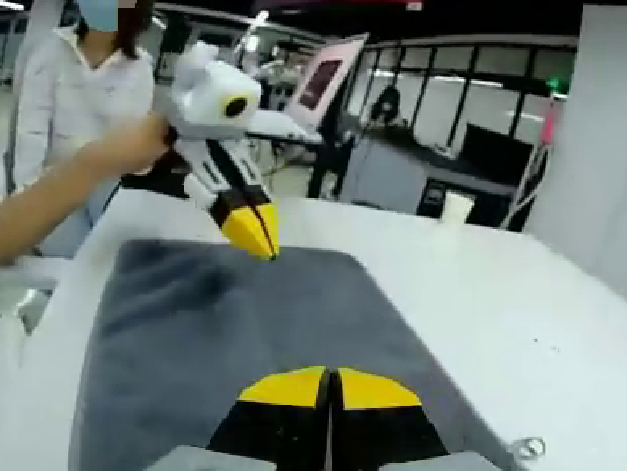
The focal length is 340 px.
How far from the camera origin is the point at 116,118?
789 millimetres

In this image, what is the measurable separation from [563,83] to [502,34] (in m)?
1.210

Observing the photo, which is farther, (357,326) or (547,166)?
(547,166)

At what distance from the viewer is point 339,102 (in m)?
0.812

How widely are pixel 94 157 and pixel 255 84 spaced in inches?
7.38

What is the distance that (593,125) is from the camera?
186.8cm

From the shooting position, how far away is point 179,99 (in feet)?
0.888

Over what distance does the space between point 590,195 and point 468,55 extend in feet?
10.417

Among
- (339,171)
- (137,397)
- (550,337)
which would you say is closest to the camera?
(137,397)

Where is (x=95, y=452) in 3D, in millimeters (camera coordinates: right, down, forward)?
(-136, 138, 149)

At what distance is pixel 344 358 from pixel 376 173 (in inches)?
101.90

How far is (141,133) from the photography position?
29.9cm

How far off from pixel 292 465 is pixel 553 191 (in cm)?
294.6

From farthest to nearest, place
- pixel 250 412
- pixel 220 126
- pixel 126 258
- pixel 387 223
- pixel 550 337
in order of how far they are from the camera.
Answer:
pixel 387 223 → pixel 550 337 → pixel 126 258 → pixel 220 126 → pixel 250 412

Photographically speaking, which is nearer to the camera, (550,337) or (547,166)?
(550,337)

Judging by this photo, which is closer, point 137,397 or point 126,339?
point 137,397

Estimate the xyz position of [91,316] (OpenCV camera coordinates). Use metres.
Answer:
(-0.203, 0.078, 0.259)

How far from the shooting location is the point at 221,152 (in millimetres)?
317

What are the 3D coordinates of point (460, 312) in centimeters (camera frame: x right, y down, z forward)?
(20.4, 10.9, 43.9)

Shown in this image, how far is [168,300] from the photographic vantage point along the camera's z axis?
12.30 inches

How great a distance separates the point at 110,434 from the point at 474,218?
9.161 ft

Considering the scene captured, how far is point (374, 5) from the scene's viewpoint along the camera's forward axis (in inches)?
21.63

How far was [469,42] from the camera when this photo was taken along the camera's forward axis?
3998 millimetres
